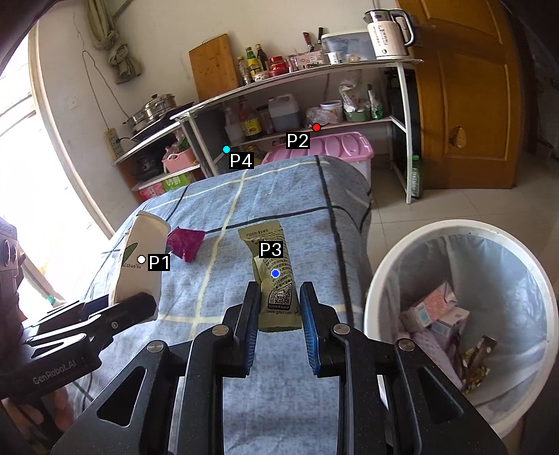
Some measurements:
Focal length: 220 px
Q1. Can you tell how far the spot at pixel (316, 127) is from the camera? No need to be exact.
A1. Approximately 105cm

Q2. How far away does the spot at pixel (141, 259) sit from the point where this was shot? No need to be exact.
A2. Approximately 13cm

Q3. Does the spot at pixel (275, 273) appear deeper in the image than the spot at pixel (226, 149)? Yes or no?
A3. No

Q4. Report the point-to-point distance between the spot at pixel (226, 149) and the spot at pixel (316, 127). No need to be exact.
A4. Approximately 54cm

